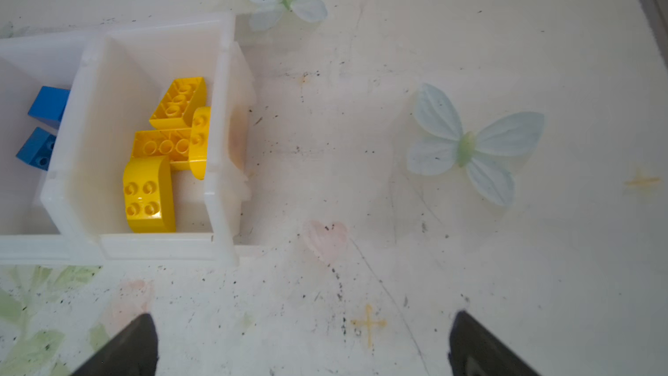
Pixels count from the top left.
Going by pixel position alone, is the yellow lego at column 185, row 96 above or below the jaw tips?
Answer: Above.
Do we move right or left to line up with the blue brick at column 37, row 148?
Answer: Left.
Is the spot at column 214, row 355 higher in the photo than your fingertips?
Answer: No.
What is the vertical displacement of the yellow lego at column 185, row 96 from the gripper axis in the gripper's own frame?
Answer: 0.4 inches up.
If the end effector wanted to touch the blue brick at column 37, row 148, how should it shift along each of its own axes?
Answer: 9.5 inches left, 1.1 inches down, 7.5 inches forward.
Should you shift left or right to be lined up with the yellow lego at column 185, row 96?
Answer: Left.
